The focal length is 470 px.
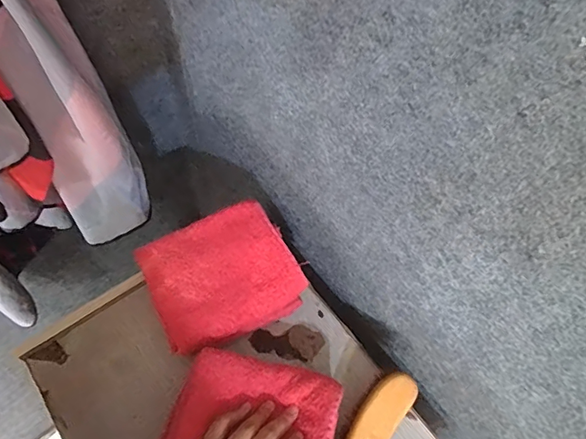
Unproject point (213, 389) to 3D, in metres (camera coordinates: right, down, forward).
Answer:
(-0.074, 0.159, 0.439)

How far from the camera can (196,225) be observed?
1.690 feet

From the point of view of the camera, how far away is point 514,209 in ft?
0.904

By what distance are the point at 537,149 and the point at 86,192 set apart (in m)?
0.509

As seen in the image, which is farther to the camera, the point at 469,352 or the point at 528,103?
the point at 469,352

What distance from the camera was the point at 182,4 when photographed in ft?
1.663

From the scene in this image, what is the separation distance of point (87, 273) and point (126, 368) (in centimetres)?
41.2

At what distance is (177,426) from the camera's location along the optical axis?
42.7 cm

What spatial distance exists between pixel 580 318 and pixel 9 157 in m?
0.437

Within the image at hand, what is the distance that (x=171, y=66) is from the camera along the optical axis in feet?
2.128

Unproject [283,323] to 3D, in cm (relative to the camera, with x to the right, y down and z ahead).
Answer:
(-1.0, 11.8, 53.2)

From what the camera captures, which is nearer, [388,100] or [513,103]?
[513,103]

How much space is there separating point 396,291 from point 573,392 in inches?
6.63

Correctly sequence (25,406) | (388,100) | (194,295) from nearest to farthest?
(388,100) < (194,295) < (25,406)

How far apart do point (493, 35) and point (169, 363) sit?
1.419ft

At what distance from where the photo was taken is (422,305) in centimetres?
42.8

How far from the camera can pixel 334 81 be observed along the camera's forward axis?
0.351 meters

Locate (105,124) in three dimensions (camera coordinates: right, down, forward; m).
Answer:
(-0.189, -0.095, 0.472)

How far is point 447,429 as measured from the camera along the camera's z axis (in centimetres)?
53.8

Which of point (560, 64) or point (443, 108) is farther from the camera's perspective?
point (443, 108)

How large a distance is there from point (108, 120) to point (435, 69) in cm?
34.0

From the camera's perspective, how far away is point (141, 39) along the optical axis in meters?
0.599

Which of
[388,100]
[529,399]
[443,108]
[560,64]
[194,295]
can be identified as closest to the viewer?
[560,64]
